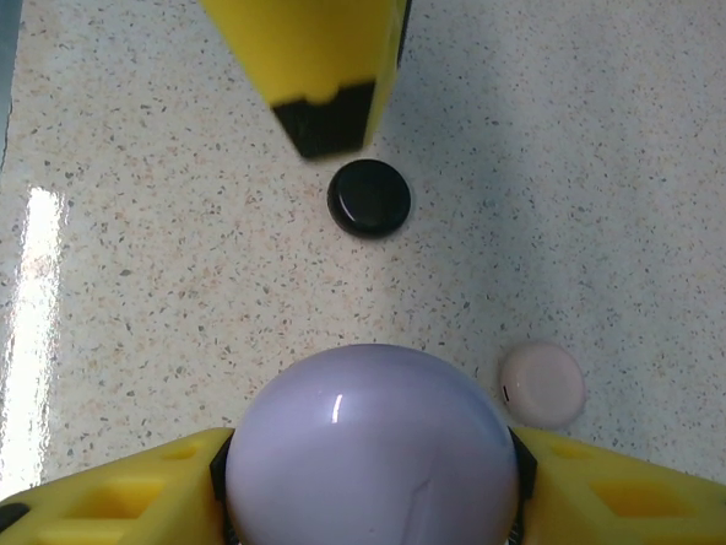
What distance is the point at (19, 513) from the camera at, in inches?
approximately 2.4 inches
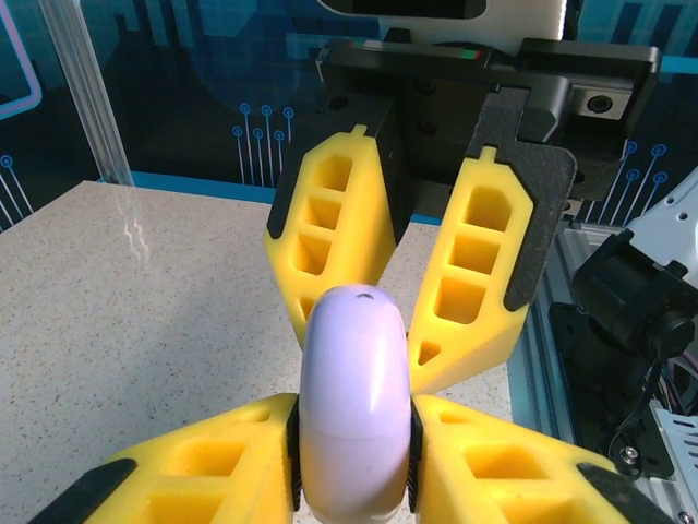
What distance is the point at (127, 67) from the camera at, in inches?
approximately 26.8 inches
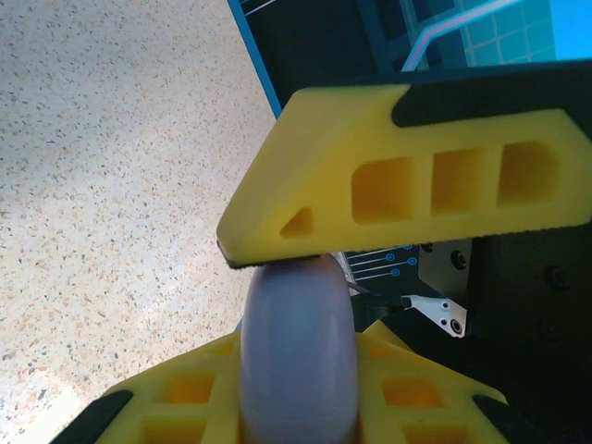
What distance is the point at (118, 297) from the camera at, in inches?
approximately 10.0 inches
